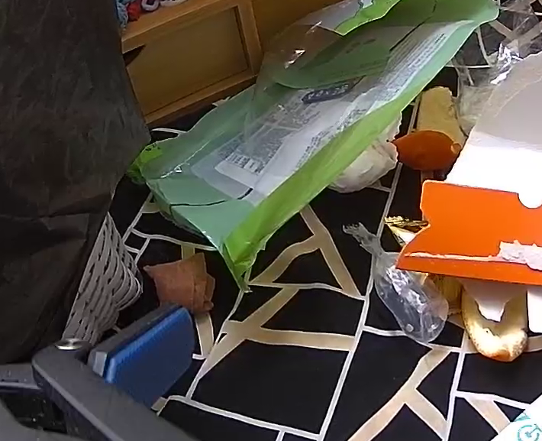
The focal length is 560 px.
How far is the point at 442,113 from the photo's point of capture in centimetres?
38.7

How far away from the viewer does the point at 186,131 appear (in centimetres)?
45.1

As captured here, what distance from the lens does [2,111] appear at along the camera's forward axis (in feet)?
0.564

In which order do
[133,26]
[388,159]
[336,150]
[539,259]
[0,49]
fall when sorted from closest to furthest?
[0,49], [539,259], [336,150], [388,159], [133,26]

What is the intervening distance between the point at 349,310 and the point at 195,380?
99mm

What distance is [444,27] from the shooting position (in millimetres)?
369

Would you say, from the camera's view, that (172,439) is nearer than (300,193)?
Yes

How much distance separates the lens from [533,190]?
286 mm

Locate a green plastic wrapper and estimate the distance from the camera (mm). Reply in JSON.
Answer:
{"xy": [323, 113], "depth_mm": 390}

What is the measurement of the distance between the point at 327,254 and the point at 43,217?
0.196m

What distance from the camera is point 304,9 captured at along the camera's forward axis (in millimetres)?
461

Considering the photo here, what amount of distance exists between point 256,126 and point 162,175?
0.081 metres

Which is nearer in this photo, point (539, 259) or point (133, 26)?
point (539, 259)

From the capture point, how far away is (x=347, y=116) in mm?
352

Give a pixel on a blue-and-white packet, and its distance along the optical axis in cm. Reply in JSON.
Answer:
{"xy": [537, 430], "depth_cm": 25.2}

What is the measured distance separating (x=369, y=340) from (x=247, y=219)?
3.82 inches

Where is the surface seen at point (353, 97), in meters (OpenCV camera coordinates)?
(0.056, -0.084, 0.380)

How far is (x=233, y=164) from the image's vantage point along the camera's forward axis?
0.406 m

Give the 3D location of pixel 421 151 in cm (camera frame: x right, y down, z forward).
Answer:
(9.6, -4.4, 35.4)
